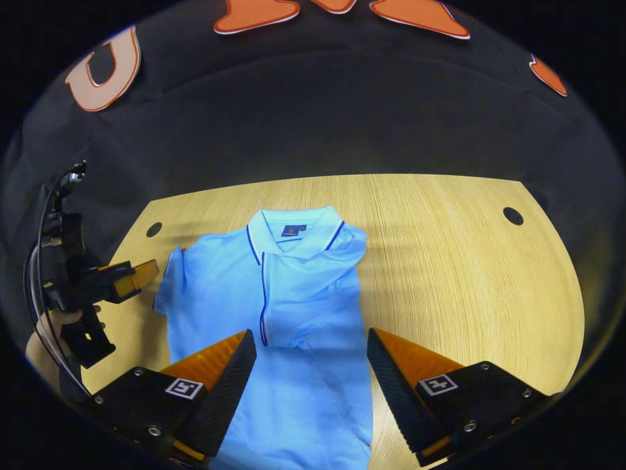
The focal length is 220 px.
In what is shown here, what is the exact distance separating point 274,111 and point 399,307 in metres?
0.40

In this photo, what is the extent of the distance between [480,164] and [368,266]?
39.8 centimetres

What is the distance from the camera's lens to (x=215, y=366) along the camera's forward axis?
0.289ft

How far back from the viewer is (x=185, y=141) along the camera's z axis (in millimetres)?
356

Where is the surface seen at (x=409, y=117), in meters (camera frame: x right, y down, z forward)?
(0.171, -0.236, 0.302)

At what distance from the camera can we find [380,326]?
0.24 metres

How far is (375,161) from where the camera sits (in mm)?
427

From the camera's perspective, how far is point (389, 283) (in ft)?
0.93

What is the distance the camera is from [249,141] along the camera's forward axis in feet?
1.25

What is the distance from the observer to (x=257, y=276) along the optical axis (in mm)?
317

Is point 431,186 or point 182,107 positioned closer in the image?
point 182,107

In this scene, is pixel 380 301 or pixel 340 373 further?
pixel 380 301

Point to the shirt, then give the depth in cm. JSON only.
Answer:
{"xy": [284, 318], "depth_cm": 25.7}

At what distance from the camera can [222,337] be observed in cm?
25.2

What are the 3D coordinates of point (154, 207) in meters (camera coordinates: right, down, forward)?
(-0.486, -0.103, 0.536)

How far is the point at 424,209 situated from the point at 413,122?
0.611ft

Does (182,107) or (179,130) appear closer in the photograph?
(182,107)

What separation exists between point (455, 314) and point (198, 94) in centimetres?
55.2
